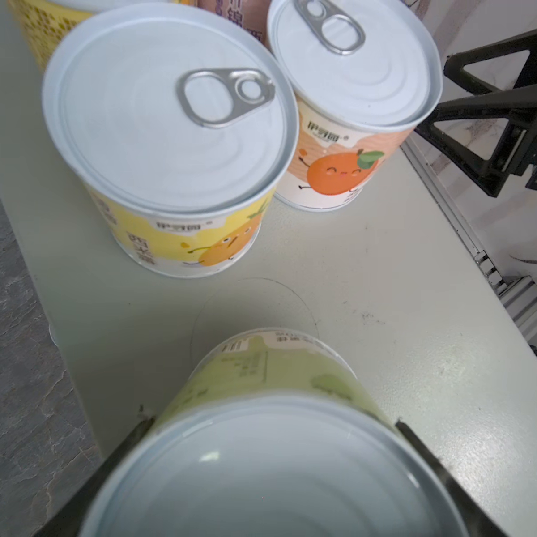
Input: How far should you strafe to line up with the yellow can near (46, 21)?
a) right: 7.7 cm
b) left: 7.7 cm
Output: b)
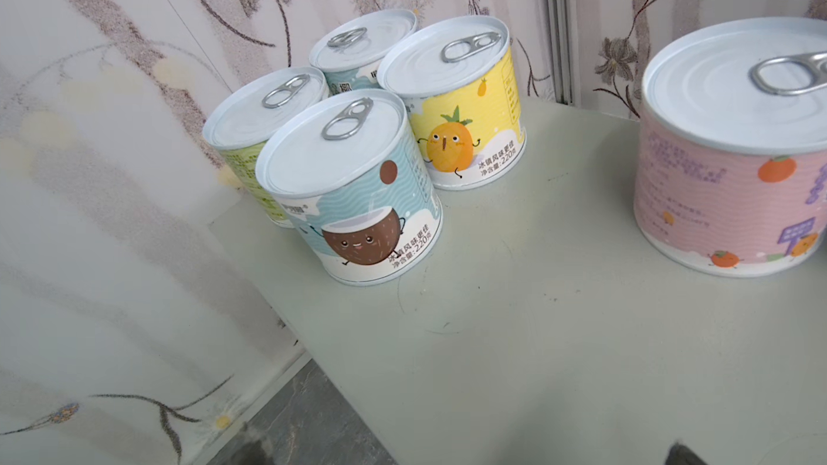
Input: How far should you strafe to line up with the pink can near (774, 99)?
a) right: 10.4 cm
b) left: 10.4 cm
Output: a)
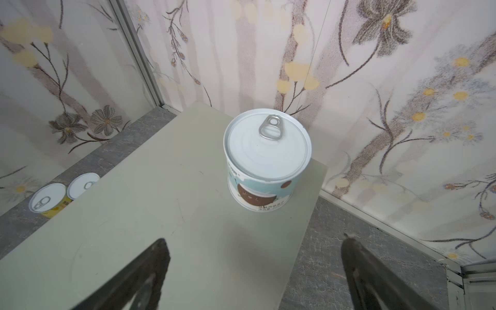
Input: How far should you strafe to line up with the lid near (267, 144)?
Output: right: 1.3 cm
